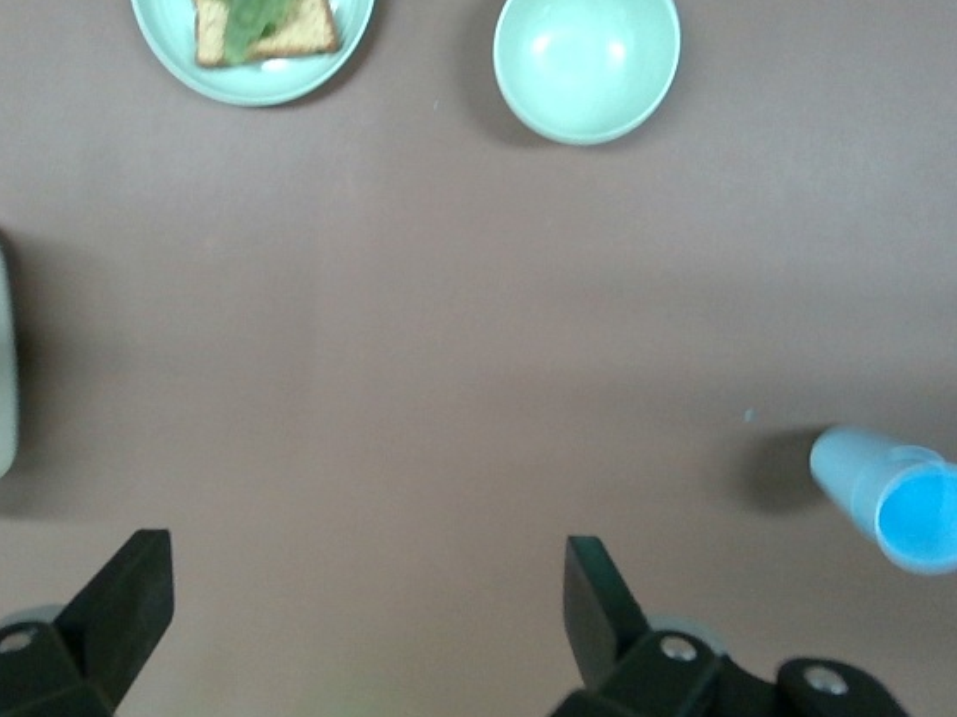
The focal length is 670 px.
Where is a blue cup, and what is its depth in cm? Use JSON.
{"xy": [894, 485], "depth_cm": 48.1}
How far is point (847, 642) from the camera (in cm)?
61.7
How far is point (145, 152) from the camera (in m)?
0.572
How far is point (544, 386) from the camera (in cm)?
58.9
